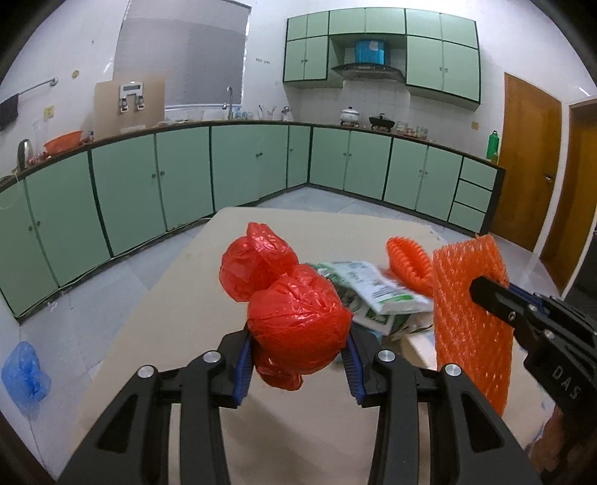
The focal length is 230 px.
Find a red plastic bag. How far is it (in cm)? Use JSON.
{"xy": [260, 256], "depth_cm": 10.7}
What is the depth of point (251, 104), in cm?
206.5
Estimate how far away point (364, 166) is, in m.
2.167
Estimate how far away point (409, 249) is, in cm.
30.0
